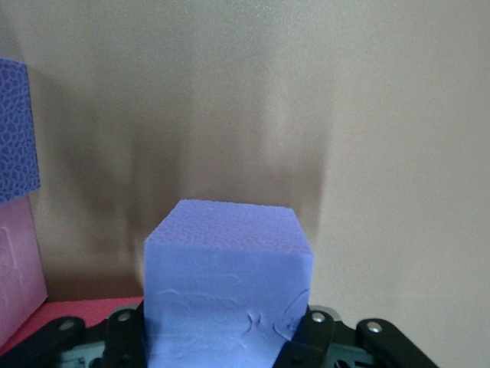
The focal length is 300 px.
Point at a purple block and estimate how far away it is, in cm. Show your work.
Pixel: (228, 266)
Edge pixels: (145, 284), (309, 284)
Apparent size = 309 - 145 = 164 px
Physical size ~ 5.9 cm
Depth = focal length * physical size / apparent size = 300 * 5.9 / 164 = 10.8 cm
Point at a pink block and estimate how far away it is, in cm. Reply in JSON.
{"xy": [23, 287], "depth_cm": 14.7}
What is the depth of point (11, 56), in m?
0.135
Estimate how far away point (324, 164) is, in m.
0.159
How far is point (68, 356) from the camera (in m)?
0.100
